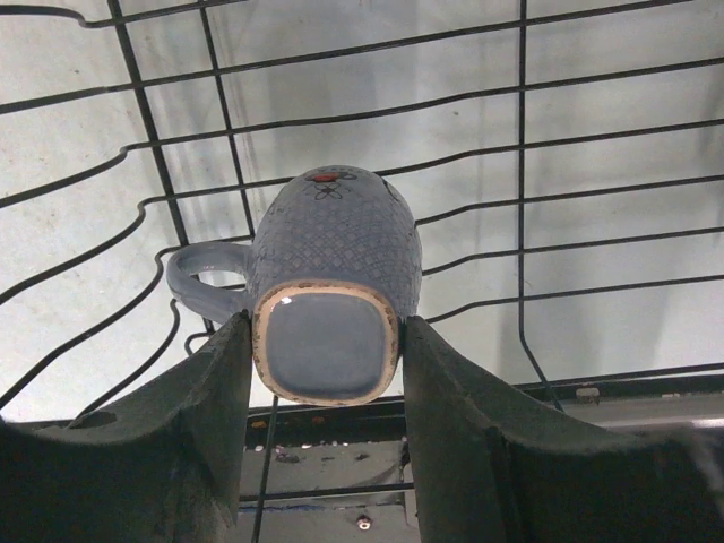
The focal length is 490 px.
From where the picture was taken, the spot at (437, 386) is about ninety-six millimetres away.
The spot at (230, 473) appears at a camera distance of one hundred one millimetres.
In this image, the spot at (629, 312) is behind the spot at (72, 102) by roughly sixty-one millimetres.
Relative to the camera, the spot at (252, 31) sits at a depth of two hundred twenty-two millimetres.
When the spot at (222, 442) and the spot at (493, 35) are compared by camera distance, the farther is the spot at (493, 35).
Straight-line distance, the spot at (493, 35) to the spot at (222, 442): two hundred twelve millimetres.
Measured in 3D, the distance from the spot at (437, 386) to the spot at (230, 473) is forty-seven millimetres.
